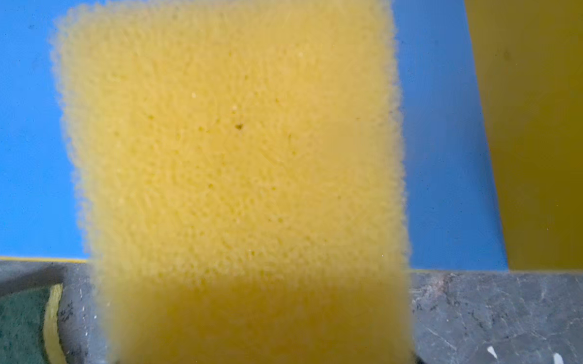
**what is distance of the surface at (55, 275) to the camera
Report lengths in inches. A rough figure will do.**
10

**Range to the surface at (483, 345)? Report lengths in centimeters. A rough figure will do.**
26

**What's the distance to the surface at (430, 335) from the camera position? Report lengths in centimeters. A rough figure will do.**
26

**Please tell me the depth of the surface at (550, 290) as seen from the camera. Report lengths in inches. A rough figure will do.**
11

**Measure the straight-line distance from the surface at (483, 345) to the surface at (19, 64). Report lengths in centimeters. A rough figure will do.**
34

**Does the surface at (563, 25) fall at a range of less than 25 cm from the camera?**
yes

